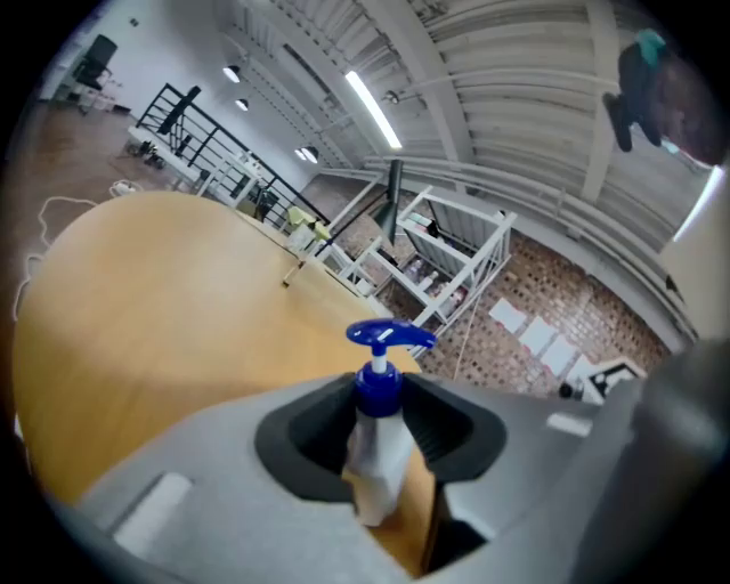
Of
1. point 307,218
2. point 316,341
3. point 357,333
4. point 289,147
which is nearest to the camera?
point 357,333

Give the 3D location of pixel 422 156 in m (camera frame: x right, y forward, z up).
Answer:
(0.812, 2.362, 2.185)

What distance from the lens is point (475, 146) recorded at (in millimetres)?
1563

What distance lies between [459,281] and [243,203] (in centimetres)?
313.3

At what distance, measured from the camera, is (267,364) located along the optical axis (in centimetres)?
19.1

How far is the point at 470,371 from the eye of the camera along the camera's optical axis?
127.2 centimetres

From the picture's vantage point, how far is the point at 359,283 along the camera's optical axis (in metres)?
1.670

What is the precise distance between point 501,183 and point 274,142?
534.1 cm

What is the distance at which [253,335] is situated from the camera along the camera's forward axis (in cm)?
20.8

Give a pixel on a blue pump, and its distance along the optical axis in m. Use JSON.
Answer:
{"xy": [388, 337], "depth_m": 0.081}

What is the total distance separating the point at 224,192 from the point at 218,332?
332.2cm

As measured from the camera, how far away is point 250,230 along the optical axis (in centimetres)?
45.3

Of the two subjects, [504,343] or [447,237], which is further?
[447,237]

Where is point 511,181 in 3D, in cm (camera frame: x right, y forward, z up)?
(151.5, 139.1, 117.8)

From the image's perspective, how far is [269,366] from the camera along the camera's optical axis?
0.191 m

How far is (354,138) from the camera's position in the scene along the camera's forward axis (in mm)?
2963

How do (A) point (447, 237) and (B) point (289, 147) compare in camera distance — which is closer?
(A) point (447, 237)

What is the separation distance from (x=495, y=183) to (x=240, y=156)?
3.115 metres
